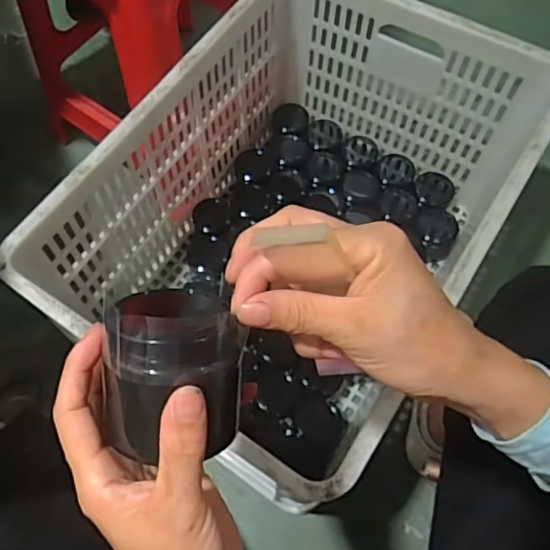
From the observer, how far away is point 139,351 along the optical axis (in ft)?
0.850

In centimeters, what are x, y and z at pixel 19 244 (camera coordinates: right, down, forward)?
(-27.6, -3.3, 58.8)

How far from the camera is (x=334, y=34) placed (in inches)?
32.77

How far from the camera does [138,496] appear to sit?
25.9 cm

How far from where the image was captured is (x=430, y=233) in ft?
3.052

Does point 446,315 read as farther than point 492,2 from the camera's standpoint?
No

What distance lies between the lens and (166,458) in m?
0.248

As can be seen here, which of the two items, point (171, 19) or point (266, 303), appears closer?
point (266, 303)

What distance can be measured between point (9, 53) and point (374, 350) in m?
1.218

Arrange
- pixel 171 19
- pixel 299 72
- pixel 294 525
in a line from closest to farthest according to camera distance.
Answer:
pixel 171 19, pixel 294 525, pixel 299 72

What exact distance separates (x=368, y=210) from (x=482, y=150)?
7.64 inches

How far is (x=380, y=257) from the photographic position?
0.827 feet

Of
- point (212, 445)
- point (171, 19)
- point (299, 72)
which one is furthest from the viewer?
point (299, 72)

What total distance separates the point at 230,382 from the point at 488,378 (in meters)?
0.117

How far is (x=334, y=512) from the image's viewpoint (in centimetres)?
81.3

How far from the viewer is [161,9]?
2.199 ft

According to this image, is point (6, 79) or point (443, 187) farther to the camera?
point (6, 79)

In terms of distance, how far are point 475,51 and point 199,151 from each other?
0.402 meters

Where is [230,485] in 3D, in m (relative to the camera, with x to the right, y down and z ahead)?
(-0.064, 0.292, 0.813)

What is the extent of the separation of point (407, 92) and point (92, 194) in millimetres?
498

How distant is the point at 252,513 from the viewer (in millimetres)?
802

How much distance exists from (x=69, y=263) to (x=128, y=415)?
477 mm

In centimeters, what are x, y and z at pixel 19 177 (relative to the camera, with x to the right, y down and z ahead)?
(-47.3, -18.0, 99.9)
